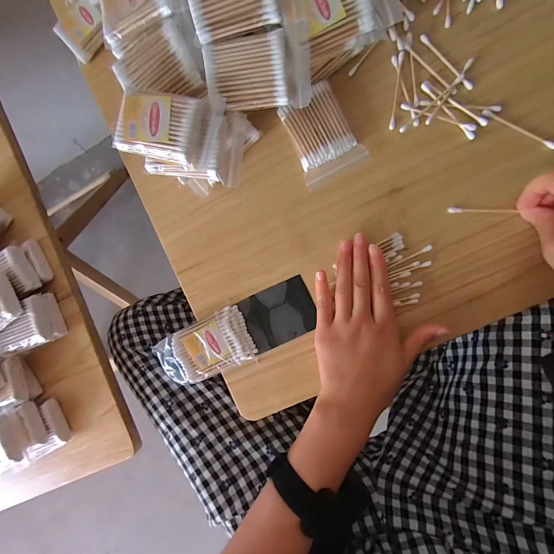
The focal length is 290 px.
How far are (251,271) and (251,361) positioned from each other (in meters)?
0.10

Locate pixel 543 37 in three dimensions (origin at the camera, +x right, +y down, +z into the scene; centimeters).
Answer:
(24.7, -22.2, 26.6)

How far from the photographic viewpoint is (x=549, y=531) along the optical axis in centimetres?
24.1

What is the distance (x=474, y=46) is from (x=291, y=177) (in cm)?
21.1

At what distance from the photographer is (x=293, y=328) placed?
0.31 m

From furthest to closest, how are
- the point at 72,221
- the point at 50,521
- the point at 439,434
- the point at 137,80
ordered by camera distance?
the point at 50,521 > the point at 72,221 > the point at 439,434 > the point at 137,80

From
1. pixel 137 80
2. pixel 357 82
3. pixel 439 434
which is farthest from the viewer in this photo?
pixel 439 434

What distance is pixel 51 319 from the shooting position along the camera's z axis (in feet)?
1.15

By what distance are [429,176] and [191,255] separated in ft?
0.87

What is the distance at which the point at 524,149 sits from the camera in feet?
0.89

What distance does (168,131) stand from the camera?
0.25 m

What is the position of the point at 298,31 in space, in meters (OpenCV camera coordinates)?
(0.018, -0.205, 0.239)

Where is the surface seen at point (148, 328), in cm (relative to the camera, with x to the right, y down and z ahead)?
(-17.7, 7.0, 39.3)

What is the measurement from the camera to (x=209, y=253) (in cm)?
32.6

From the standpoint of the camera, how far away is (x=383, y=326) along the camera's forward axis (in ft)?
0.88

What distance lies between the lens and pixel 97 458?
1.140 ft

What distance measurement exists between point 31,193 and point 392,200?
1.442ft

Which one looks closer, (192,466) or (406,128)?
(406,128)

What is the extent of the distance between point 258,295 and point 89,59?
0.34 meters

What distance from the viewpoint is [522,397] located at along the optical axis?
0.27m

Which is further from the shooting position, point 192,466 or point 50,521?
point 50,521

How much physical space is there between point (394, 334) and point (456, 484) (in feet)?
0.53
